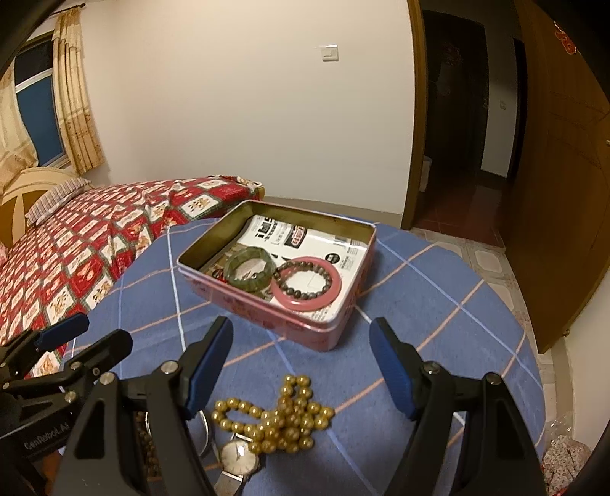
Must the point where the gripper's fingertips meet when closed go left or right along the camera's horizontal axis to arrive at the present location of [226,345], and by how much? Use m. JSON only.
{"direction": "left", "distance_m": 0.035}

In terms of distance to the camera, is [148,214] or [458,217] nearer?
[148,214]

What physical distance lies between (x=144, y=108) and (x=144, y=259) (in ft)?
6.760

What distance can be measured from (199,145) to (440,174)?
240.8 cm

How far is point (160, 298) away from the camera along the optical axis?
270 millimetres

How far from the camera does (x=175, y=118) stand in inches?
55.66

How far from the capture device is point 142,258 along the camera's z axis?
329 mm

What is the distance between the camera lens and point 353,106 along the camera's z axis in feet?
3.382

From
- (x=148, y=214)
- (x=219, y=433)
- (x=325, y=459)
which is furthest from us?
(x=148, y=214)

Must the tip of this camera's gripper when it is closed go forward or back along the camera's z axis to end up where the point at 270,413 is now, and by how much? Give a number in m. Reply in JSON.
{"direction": "forward", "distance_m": 0.019}

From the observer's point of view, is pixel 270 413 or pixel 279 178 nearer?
pixel 270 413

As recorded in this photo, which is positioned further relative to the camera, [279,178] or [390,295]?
[279,178]

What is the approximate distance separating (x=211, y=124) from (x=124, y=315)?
1.583 metres

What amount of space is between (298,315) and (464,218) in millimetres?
1863

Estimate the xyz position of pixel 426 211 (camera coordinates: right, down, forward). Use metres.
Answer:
(0.977, -0.373, 1.551)

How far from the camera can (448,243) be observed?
1.241 m

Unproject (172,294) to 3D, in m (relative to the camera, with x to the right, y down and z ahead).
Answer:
(-0.165, 0.045, 0.275)

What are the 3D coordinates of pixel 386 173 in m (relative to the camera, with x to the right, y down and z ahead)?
(0.512, -0.504, 1.222)

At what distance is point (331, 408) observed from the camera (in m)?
0.157

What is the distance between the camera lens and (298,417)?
14.2cm

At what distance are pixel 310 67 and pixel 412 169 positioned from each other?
0.816m

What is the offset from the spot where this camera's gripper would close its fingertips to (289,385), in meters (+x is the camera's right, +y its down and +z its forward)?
(-0.008, 0.068, 0.048)

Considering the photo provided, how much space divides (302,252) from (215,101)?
1.532 metres

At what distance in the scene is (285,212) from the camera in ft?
1.072

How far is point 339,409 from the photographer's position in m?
0.161

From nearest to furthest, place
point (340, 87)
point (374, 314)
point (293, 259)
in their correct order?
point (374, 314), point (293, 259), point (340, 87)

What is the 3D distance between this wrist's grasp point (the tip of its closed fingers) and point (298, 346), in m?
0.095
